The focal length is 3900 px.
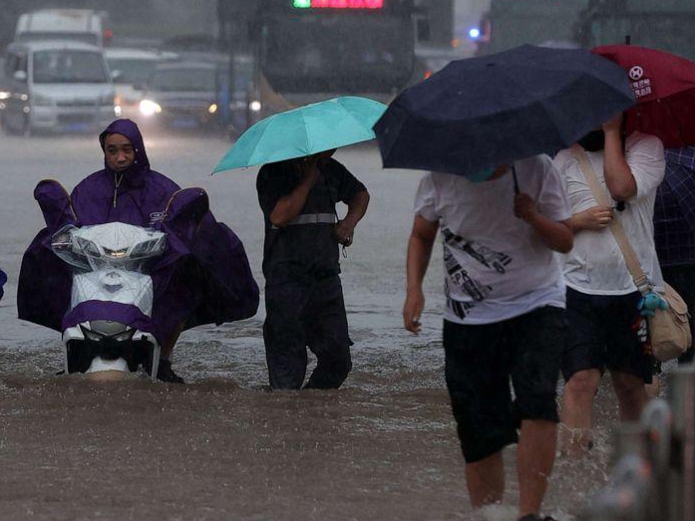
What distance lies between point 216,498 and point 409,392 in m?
5.34

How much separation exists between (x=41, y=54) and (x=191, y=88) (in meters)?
3.56

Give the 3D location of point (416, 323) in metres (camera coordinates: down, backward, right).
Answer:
(0.20, -12.29, 0.22)

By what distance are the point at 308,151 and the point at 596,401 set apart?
7.08ft

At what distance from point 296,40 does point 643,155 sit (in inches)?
1936

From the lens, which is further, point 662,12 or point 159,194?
point 662,12

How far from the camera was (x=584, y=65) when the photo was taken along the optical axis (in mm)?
12428

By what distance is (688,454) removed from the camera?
7717 millimetres

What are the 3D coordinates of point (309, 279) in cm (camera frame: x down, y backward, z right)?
(8, -1747, -17)

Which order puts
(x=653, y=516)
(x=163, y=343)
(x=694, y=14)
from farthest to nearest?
(x=694, y=14), (x=163, y=343), (x=653, y=516)

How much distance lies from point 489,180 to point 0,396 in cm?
620

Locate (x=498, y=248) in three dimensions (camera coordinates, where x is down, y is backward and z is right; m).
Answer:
(-0.04, -11.86, 0.46)

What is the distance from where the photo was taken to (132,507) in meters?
12.9

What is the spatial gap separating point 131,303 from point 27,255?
3.98ft

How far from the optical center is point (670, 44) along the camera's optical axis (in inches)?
2174

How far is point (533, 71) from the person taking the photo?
1217 centimetres

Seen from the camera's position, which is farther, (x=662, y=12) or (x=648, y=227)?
(x=662, y=12)

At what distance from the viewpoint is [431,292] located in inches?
1080

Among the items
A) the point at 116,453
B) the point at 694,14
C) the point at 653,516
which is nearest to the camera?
the point at 653,516

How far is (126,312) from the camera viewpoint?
17539 millimetres

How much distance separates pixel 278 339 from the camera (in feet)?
57.7

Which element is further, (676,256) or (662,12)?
(662,12)

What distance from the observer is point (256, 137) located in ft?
56.9
